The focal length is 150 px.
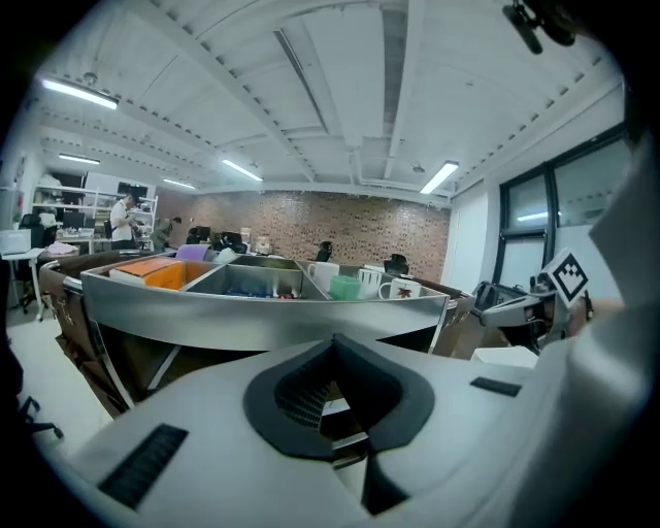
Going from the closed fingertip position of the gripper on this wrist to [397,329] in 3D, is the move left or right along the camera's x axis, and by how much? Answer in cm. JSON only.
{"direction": "right", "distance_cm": 12.4}

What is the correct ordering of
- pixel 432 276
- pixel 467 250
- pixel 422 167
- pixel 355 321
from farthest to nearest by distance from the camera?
pixel 432 276 → pixel 467 250 → pixel 422 167 → pixel 355 321

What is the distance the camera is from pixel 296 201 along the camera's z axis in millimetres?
3860

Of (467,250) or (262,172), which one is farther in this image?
(262,172)

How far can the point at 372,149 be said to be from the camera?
7.417ft

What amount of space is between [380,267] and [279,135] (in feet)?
10.510

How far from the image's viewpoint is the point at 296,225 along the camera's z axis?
12.822ft

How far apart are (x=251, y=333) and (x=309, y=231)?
380.5cm

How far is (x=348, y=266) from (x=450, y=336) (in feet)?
1.712

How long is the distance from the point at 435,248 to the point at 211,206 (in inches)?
266.02

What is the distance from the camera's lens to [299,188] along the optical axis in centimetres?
377.2

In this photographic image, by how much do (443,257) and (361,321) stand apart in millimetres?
4108

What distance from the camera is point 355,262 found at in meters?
3.742

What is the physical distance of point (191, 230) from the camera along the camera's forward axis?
7.554ft

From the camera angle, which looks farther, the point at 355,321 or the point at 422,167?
the point at 422,167

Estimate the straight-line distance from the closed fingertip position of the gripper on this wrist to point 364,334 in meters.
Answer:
0.175

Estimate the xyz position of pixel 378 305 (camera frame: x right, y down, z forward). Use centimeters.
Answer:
(8.1, 7.8, 26.1)

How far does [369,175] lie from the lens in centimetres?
325.5

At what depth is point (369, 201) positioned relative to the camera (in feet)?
11.674

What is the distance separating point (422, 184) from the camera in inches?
120.96

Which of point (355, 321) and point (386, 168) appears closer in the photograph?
point (355, 321)

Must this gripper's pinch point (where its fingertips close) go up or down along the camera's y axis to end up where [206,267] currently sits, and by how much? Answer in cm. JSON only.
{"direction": "up", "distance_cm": 3.8}

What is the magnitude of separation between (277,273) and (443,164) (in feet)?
8.451

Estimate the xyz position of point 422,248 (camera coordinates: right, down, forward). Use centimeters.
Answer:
(215.6, -32.8, 344.2)

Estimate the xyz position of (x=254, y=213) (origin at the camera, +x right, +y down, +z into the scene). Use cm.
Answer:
(-223.2, -135.9, 405.5)

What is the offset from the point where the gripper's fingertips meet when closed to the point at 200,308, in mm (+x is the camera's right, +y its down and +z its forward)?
(-179, 8, 52)

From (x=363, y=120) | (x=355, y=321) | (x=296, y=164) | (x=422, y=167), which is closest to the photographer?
(x=355, y=321)
